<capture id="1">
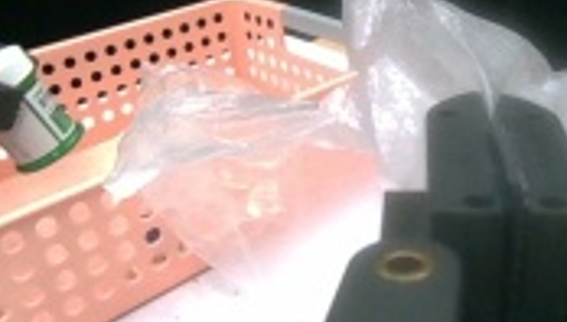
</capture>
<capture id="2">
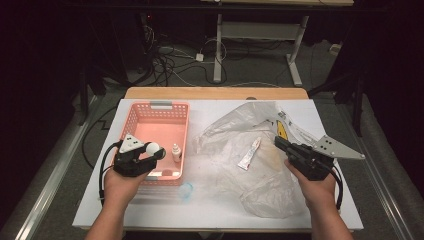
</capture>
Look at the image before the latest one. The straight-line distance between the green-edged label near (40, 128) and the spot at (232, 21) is 0.240m.
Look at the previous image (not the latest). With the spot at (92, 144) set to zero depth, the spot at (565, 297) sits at -0.484m.
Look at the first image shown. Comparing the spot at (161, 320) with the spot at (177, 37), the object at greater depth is the spot at (177, 37).
